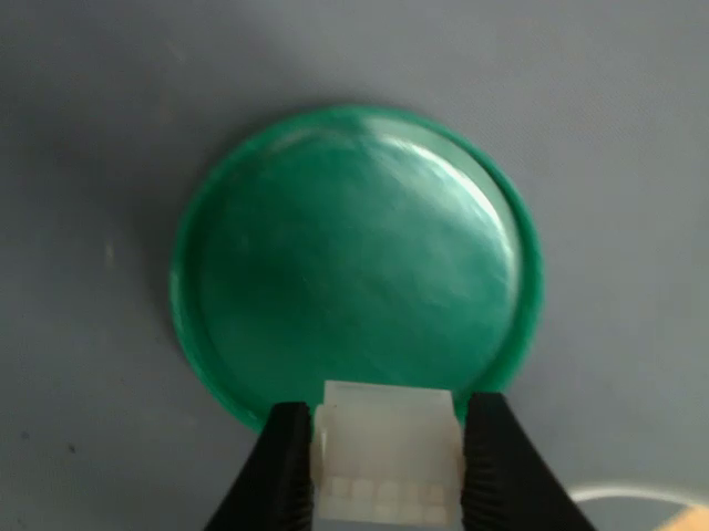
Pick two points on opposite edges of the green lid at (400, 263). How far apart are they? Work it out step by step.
Physical size ≈ 8.7 cm
Endpoints: (171, 273), (541, 257)
Size in the image = √((541 - 171)² + (273 - 257)²) = 370 px
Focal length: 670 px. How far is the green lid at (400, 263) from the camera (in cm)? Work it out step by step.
Depth = focal length · physical size / size in the image = 670 · 8.7 / 370 = 15.8 cm
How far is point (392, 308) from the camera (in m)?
0.163
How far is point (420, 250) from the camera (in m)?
0.158
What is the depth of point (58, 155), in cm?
15.1
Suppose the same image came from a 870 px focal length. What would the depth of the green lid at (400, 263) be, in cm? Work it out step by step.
Depth = focal length · physical size / size in the image = 870 · 8.7 / 370 = 20.5 cm
